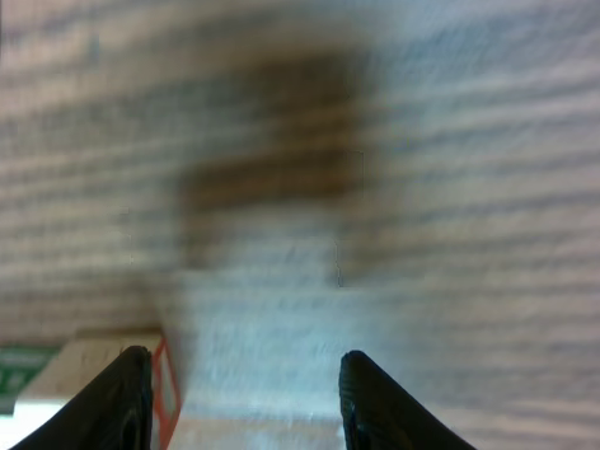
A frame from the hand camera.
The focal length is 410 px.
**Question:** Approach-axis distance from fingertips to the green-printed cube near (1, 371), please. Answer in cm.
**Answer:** That'd be 2.0 cm.

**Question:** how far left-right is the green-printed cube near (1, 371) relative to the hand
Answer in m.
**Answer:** For the green-printed cube near (1, 371): 0.076 m left.

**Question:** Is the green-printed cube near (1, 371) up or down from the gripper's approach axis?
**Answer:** Move the gripper down.

